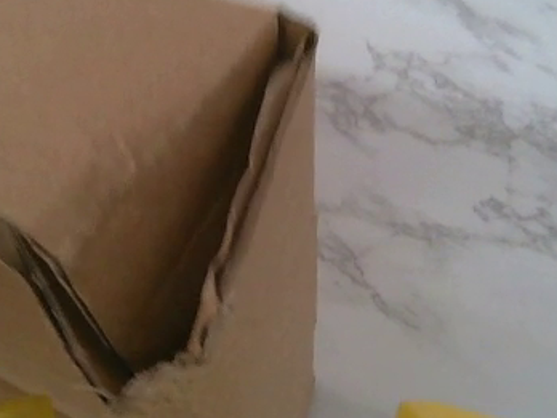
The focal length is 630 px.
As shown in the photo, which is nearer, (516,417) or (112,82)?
(112,82)

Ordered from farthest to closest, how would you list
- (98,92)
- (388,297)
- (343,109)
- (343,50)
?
(343,50) → (343,109) → (388,297) → (98,92)

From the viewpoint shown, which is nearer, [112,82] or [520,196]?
[112,82]

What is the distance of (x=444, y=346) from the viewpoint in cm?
22.8

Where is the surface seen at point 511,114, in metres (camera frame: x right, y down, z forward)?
(0.103, -0.042, 0.289)

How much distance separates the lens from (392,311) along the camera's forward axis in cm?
23.6

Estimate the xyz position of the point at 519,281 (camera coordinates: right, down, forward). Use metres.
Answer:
(0.089, 0.026, 0.242)

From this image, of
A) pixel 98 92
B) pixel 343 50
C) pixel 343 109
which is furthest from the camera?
pixel 343 50

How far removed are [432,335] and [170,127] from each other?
179mm

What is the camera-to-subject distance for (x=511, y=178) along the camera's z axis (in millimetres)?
269

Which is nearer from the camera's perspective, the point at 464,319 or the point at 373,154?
the point at 464,319

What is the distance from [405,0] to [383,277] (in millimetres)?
165

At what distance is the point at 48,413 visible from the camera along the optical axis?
8.7cm

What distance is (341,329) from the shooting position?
23.2 centimetres

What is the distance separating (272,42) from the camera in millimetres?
83

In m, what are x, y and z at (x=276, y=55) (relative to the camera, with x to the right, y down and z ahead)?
(0.000, -0.021, 0.085)

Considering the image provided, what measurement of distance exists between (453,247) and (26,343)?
16.5cm

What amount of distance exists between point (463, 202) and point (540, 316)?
53 millimetres

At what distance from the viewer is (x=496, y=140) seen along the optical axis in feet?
0.921

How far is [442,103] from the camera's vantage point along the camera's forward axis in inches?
11.54

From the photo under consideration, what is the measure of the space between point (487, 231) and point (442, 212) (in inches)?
0.72

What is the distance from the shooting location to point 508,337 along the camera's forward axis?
23.0 centimetres

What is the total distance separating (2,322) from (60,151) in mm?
185
